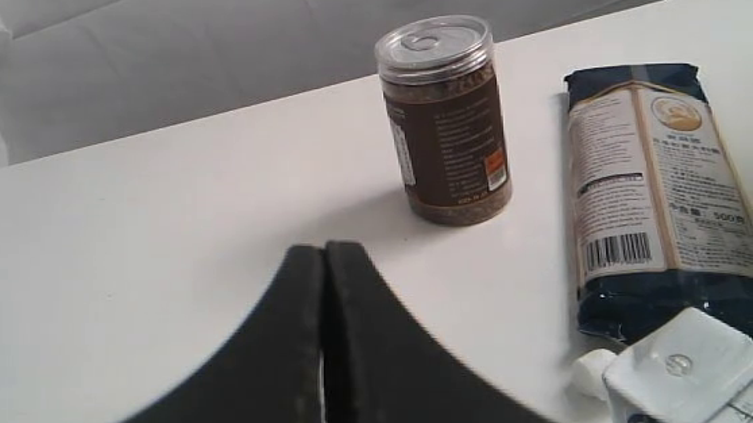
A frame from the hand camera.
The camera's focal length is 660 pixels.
How far is the milk carton near [686, 389] away from the can near [445, 118]? Use m.
0.197
What distance separates the milk carton near [686, 389] from the camera? Use m.
0.209
For a 0.1 m opening, is the can near [445, 118] narrow enough? Yes or no?
yes
What length does the can near [445, 118] have? Use m.
0.132
What's the depth of the can near [445, 118] in this frame? Use m.
0.379
